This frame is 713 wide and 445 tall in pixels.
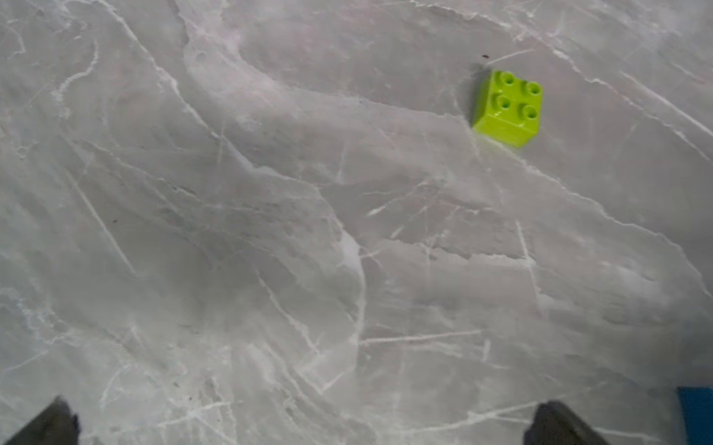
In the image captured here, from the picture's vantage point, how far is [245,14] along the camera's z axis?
0.898ft

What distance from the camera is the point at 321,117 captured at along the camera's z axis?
0.874 feet

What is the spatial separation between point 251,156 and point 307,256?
2.36 inches

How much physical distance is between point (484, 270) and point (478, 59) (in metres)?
0.131

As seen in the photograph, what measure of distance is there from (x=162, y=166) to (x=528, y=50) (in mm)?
247

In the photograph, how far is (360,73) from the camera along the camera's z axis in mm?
280

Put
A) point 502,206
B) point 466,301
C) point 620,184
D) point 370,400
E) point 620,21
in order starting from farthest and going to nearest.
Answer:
point 620,21, point 620,184, point 502,206, point 466,301, point 370,400

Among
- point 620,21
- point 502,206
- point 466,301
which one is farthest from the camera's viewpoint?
point 620,21

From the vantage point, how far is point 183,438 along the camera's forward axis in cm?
20.9

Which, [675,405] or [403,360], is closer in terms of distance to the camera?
[403,360]

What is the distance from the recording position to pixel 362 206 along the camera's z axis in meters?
0.257

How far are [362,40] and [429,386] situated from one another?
0.626 feet

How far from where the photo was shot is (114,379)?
0.683 ft

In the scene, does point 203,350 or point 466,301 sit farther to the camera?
point 466,301

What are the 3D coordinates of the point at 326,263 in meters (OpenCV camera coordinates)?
(-0.017, 0.019, 0.245)

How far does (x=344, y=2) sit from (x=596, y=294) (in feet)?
0.726

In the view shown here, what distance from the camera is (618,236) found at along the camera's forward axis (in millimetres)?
291

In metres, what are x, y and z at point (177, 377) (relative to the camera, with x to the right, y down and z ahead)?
(-0.083, 0.065, 0.215)

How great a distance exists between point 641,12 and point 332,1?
0.234m

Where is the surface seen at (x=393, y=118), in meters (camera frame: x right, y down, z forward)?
(0.020, -0.059, 0.277)

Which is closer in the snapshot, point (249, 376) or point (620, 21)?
point (249, 376)

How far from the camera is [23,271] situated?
209mm

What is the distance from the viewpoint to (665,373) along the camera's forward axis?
274mm
